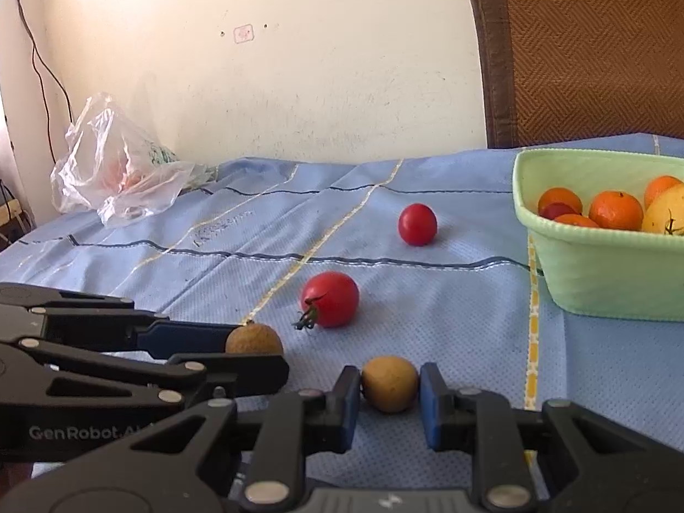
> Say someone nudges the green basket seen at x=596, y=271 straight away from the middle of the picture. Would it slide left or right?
right
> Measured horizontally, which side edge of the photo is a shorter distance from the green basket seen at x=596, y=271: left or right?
right
